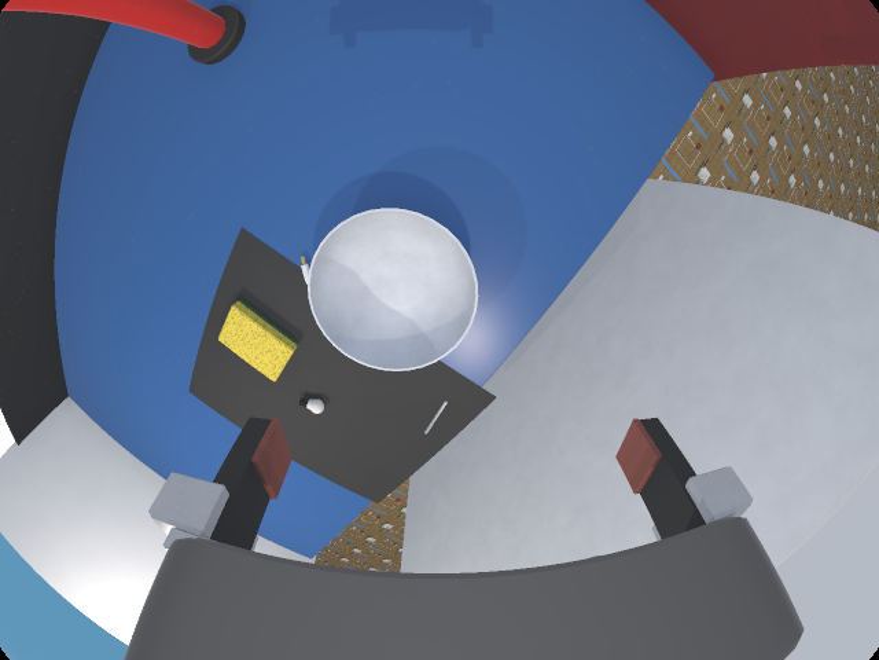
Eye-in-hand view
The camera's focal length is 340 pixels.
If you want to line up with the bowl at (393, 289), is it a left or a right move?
That's left.

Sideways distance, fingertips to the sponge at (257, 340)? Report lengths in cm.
Roughly 26.4 centimeters to the left.

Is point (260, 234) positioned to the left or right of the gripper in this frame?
I'd say left.

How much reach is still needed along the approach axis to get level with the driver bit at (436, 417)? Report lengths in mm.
That'd be 328 millimeters.

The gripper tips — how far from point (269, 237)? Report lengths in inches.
Around 16.3 inches to point (269, 237).

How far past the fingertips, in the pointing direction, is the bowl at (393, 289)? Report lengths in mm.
The bowl at (393, 289) is 335 millimeters ahead.

